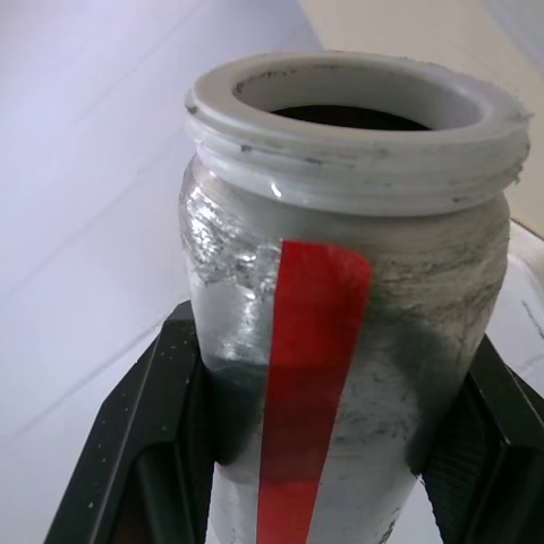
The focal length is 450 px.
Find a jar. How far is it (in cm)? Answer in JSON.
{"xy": [381, 159], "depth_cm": 4.9}
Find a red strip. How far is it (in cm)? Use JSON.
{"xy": [323, 280], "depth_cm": 5.3}
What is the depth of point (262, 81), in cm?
6.3
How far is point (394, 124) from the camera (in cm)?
6.8
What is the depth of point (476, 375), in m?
0.068
